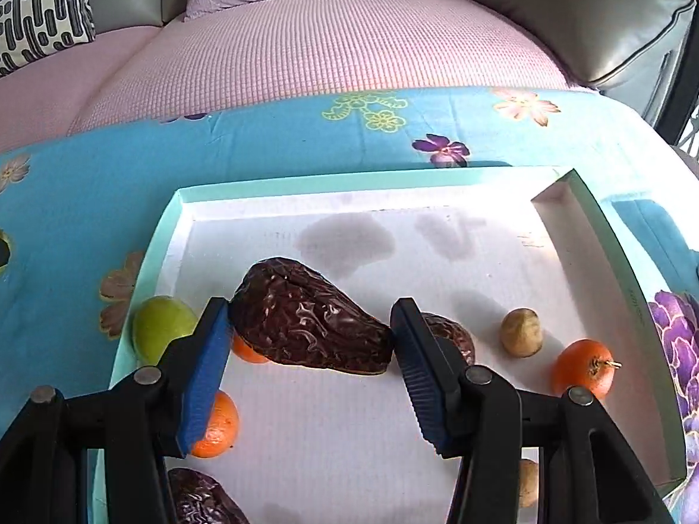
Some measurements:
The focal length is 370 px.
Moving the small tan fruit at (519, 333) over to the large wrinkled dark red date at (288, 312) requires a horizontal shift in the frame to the left.
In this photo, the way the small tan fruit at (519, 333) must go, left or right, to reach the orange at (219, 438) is left.
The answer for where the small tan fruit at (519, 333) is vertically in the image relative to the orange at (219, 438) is up.
